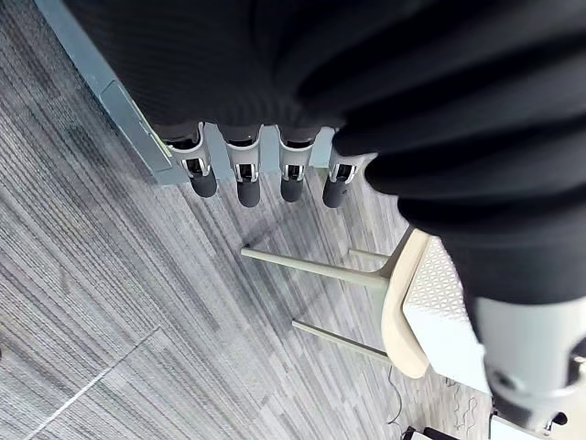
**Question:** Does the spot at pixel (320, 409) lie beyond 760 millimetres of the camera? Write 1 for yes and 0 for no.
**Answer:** 1

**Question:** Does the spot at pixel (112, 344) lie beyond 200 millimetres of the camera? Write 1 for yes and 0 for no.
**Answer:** 1

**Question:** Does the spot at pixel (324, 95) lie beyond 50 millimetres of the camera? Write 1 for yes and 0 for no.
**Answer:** 1

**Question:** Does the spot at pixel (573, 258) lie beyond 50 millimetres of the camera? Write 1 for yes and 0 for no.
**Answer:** 1

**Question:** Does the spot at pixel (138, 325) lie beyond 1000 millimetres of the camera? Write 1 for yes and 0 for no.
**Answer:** 0

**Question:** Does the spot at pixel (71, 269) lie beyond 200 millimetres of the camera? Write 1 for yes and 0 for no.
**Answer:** 1

